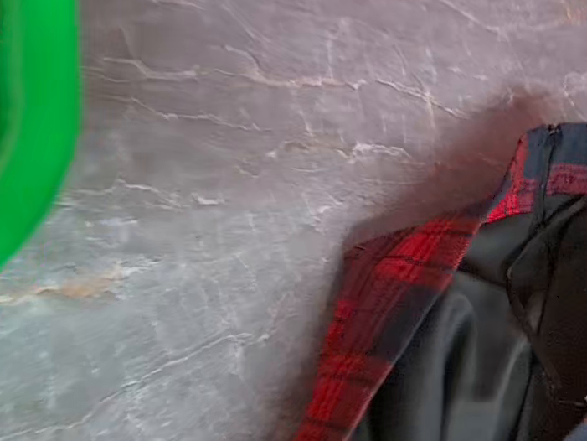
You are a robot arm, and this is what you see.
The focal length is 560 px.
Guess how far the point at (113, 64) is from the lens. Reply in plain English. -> Approximately 11.5 inches.
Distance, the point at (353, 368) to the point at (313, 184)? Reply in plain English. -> About 4.1 inches, straight-line.
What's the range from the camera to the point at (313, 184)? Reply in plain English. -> Maybe 12.2 inches.
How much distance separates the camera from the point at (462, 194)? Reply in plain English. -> Roughly 13.5 inches.
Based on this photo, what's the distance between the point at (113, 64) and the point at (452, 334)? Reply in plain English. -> My estimate is 8.1 inches.
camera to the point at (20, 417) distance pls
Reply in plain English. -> Looks like 9.5 inches.
